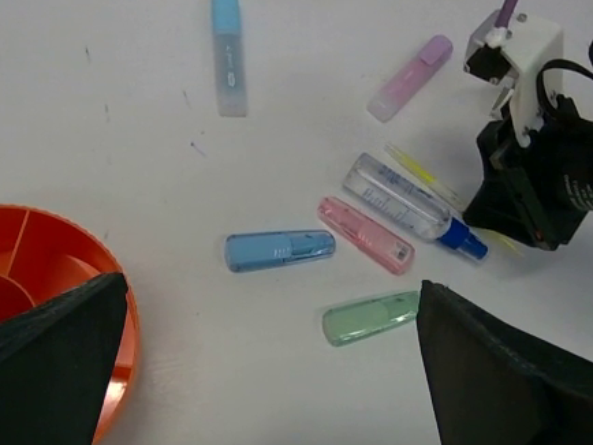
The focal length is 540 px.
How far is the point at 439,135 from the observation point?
19.21 inches

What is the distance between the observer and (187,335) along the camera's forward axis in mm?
375

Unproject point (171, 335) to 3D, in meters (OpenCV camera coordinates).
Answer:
(-0.087, 0.079, 0.372)

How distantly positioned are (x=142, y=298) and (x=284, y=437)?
0.454ft

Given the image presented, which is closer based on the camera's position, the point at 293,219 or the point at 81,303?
the point at 81,303

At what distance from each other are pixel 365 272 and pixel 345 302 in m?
0.031

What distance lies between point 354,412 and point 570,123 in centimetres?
24.3

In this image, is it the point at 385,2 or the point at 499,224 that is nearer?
the point at 499,224

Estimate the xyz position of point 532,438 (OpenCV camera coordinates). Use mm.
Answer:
(35, 32, 78)

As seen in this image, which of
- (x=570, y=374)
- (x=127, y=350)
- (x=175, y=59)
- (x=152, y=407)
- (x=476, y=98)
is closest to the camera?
(x=570, y=374)

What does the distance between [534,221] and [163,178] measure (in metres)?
0.270

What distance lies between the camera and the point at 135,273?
15.02 inches

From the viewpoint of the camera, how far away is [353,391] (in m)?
0.388

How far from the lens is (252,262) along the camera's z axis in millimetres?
392

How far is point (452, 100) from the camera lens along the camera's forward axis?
0.507 meters

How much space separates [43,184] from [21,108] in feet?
0.218

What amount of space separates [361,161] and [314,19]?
0.160 m

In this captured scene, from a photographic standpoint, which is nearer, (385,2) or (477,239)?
(477,239)

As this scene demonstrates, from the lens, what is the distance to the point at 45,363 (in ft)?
0.333

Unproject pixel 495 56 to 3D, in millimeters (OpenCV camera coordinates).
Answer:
(119, -99, 323)

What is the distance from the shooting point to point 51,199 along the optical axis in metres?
0.386

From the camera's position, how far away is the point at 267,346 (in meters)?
0.385

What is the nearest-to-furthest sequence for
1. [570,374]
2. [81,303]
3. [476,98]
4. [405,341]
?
[570,374] → [81,303] → [405,341] → [476,98]
